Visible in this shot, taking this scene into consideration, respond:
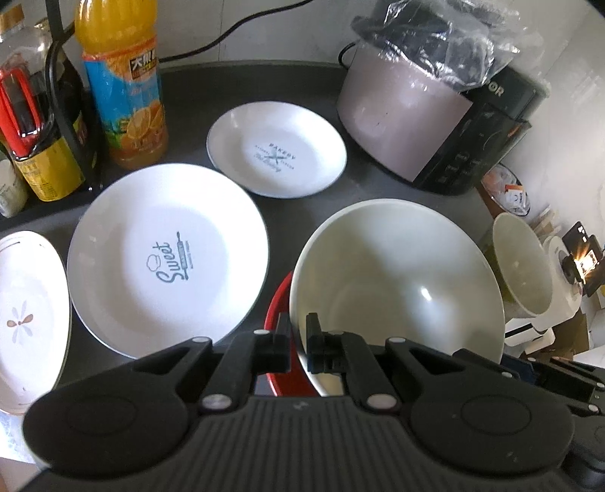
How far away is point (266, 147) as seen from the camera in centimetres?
36.1

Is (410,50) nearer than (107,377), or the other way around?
(107,377)

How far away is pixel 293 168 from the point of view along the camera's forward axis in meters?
0.354

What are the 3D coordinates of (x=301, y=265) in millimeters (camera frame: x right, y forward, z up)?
(1, 152, -7)

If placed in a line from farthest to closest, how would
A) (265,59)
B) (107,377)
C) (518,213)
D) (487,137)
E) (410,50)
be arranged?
(518,213)
(265,59)
(487,137)
(410,50)
(107,377)

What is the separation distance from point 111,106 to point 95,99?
2.4 cm

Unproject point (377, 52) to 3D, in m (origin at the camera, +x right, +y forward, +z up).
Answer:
(0.088, 0.246, 0.225)

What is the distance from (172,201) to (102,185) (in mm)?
97

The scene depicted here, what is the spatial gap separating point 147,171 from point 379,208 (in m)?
0.247

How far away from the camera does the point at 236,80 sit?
0.401 m

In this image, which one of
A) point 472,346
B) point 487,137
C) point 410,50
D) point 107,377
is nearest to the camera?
point 107,377

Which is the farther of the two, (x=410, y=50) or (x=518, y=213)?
(x=518, y=213)

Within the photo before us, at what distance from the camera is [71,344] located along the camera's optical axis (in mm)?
206

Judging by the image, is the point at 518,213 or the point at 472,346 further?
the point at 518,213

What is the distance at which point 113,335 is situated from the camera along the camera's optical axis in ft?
0.662

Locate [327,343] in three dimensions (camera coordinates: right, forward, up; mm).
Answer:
(11, 103, -34)

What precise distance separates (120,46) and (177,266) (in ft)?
0.753

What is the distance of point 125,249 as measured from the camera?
0.259 metres

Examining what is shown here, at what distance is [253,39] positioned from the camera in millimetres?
356

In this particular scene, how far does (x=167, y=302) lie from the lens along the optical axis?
0.251m

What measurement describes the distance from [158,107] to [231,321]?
250 millimetres

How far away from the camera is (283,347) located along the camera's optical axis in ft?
0.329

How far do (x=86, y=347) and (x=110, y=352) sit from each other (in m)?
0.031
